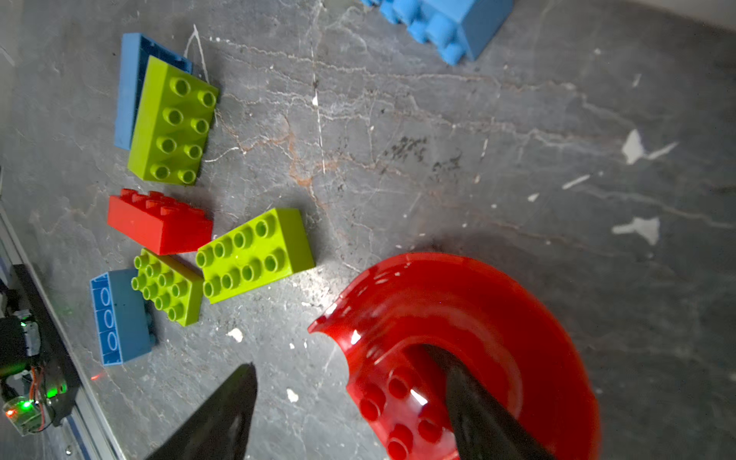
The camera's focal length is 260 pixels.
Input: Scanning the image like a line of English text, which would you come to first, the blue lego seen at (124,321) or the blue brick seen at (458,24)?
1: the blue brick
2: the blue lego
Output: 2: the blue lego
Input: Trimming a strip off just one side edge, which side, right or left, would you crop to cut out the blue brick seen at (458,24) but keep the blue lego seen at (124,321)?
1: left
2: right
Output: 2: right
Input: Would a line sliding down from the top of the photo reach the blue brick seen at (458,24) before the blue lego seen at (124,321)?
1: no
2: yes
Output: 2: yes
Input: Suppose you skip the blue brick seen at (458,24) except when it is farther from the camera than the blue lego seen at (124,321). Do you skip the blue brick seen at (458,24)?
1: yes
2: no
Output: 1: yes
